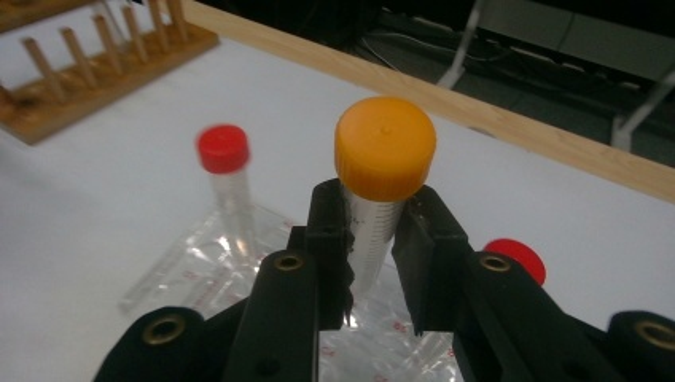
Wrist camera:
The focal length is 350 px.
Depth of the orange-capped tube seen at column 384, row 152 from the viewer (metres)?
About 0.055 m
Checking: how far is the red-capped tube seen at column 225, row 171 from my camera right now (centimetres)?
About 13.9 cm
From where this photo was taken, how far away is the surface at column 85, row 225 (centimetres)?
About 25.3 cm
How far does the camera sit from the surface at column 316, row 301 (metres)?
About 0.060 m
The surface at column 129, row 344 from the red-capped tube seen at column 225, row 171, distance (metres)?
About 0.093 m
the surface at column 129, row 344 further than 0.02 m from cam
Yes
